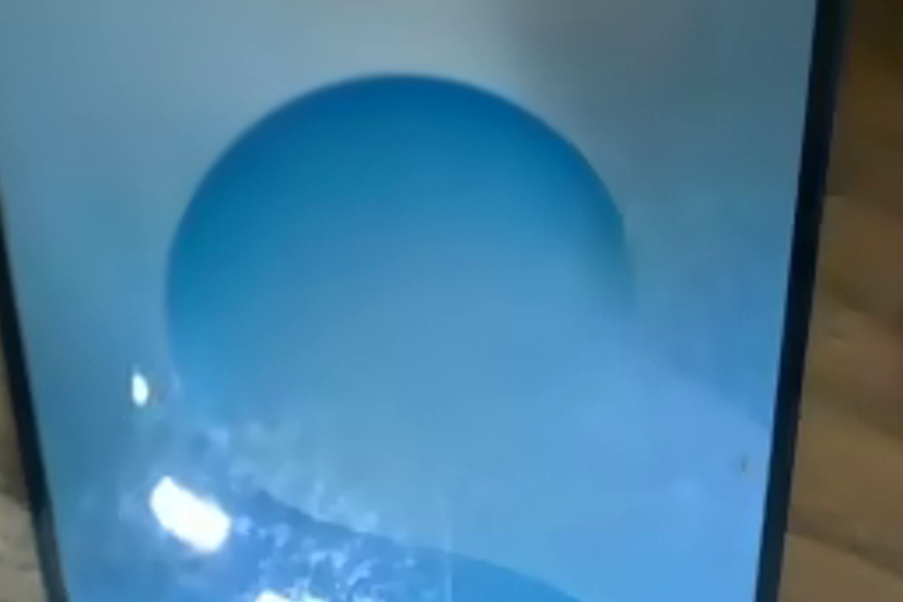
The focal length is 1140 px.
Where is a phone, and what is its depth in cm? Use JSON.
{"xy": [397, 5], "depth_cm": 9.2}
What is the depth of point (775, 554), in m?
0.11
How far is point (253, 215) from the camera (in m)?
0.10
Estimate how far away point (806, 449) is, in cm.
12.0
